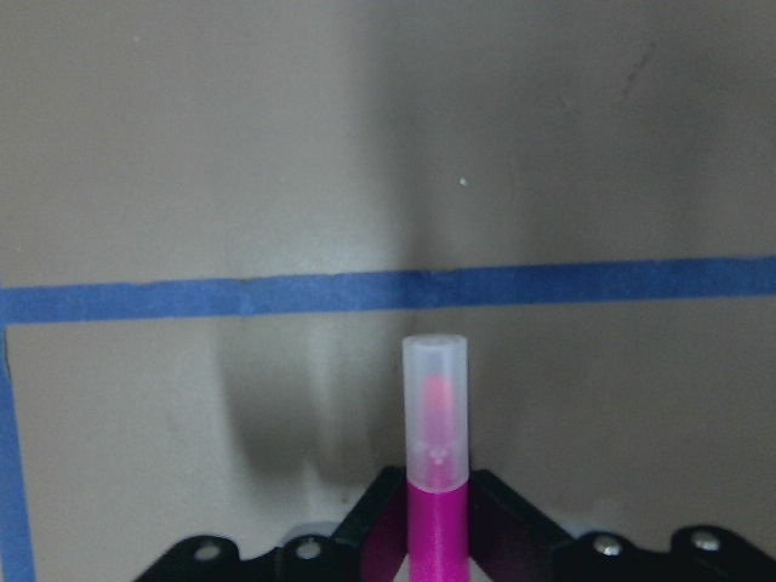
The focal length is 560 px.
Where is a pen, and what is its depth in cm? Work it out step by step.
Position in the image: (434, 358)
Edges: (406, 459), (466, 457)
Span in pixels = sqrt((466 - 406)^2 + (459 - 457)^2) = 60 px
Real span ≈ 1.5 cm
Depth = focal length * real span / span in pixels = 560 * 1.5 / 60 = 14.0 cm
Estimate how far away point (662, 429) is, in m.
0.147
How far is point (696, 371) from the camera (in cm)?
14.4
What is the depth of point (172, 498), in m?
0.156
